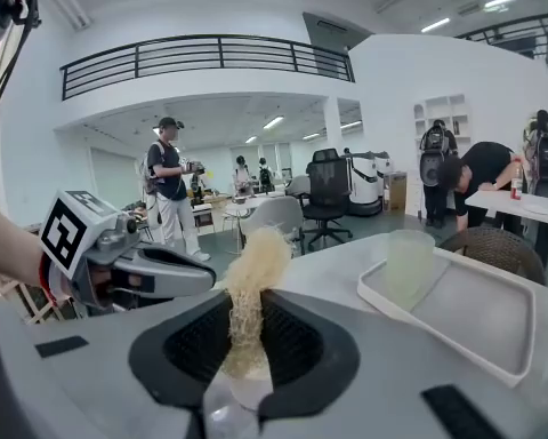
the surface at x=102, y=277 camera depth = 0.4 ft.
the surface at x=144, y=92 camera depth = 5.6 ft.
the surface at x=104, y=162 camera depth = 9.1 ft.
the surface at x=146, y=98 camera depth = 5.7 ft.
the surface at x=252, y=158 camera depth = 16.2 ft.
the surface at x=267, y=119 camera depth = 12.8 ft.
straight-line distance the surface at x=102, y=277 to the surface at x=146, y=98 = 9.6 ft.
